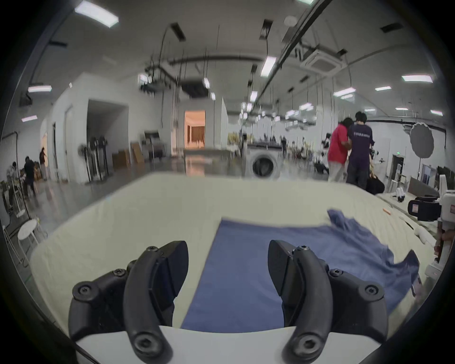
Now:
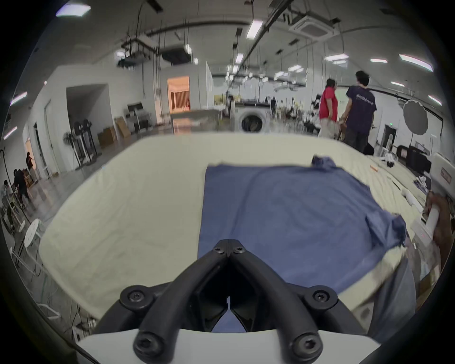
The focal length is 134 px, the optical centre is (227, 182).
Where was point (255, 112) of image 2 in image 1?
[266, 154]
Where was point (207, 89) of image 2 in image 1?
[221, 127]
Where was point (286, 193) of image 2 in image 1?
hidden
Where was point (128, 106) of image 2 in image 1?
[145, 133]
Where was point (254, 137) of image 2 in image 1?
[266, 187]
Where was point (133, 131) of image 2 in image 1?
[147, 159]
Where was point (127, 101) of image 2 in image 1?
[144, 127]
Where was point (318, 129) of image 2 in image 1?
[327, 170]
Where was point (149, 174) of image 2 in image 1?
[151, 221]
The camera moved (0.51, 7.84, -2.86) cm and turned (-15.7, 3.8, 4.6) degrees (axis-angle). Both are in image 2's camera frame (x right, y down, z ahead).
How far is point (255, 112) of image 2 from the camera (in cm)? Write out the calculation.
Same point in image 1: (266, 154)
Lens distortion: too large to triangulate
Estimated depth ≈ 190.1 cm
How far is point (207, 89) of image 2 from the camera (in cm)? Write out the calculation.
Same point in image 1: (221, 127)
Lens distortion: too large to triangulate
Estimated depth ≈ 557.7 cm
